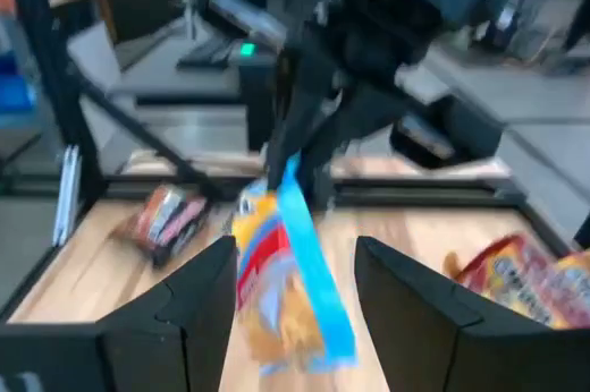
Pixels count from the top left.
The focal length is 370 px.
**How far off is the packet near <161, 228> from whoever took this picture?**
Somewhere near 52.9 centimetres.

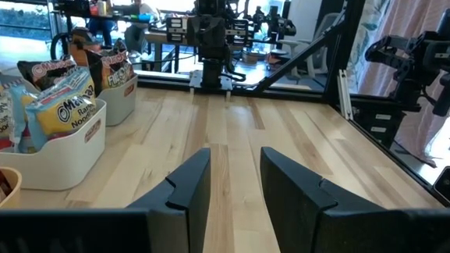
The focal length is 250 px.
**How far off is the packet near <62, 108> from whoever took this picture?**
Somewhere near 30.6 centimetres.

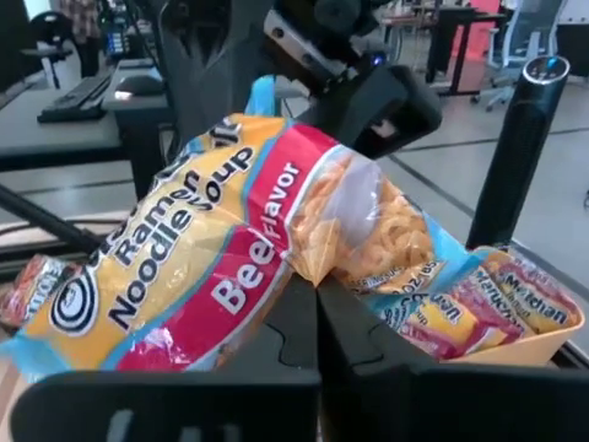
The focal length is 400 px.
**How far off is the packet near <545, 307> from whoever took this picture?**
Somewhere near 41.2 centimetres.

